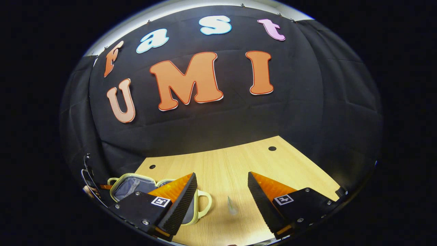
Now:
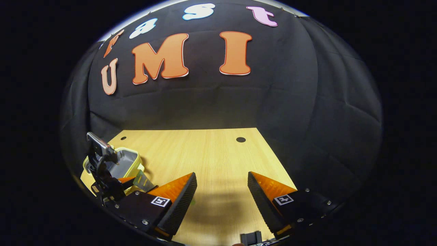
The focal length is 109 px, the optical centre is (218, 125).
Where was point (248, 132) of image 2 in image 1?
[274, 141]
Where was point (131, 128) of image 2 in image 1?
[156, 155]
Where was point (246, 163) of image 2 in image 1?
[287, 166]
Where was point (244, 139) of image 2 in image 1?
[275, 147]
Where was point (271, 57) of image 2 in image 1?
[286, 74]
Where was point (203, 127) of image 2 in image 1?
[237, 143]
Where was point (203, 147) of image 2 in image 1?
[248, 162]
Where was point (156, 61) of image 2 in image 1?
[186, 84]
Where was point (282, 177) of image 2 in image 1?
[314, 169]
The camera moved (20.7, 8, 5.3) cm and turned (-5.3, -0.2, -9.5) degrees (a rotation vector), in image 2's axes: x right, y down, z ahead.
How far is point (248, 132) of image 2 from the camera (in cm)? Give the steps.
Match in image 1: (274, 141)
Lens distortion: too large to triangulate
Depth by eye ≈ 66.4 cm
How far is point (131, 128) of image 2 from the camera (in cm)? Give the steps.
Match in image 1: (156, 155)
Lens distortion: too large to triangulate
Depth by eye ≈ 67.1 cm
